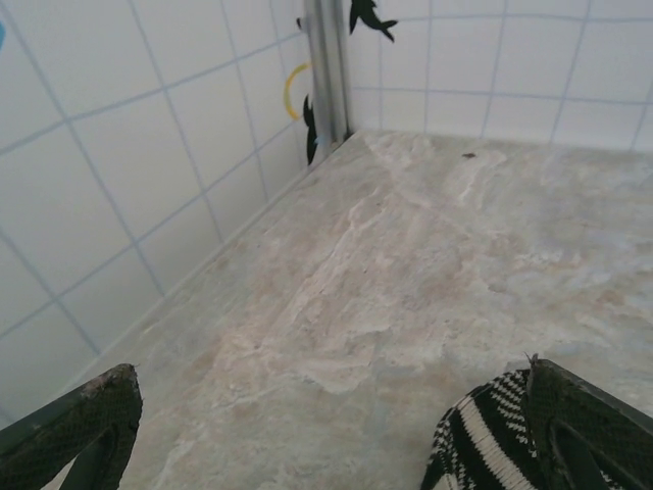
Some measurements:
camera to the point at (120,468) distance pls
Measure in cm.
From the lens, the point at (120,468) is about 8.7 centimeters away.
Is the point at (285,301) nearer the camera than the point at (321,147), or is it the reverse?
From the camera's viewpoint, the closer of the point at (285,301) and the point at (321,147) is the point at (285,301).
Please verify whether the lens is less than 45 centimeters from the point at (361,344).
yes
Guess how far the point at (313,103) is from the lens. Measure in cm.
The distance from the camera to the point at (313,103) is 51.8 centimeters.
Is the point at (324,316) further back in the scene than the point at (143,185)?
no
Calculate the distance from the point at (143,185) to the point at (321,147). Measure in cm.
The 3D distance between the point at (143,185) and the point at (321,147) comes to 28.3 centimeters.
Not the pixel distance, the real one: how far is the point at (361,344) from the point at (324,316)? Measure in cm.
In the real scene, the point at (361,344) and the point at (324,316) are separated by 3.4 centimeters, point to point.
